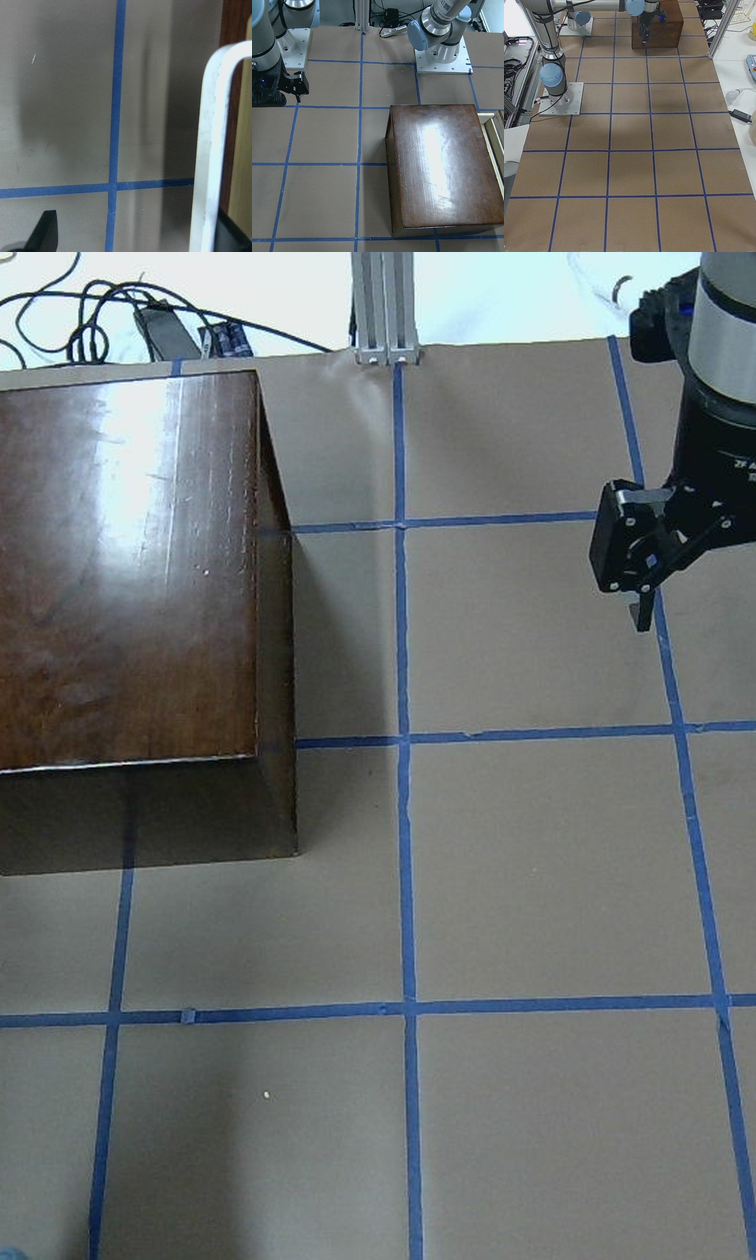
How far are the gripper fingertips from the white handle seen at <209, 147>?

Around 67 mm to the white handle seen at <209, 147>.

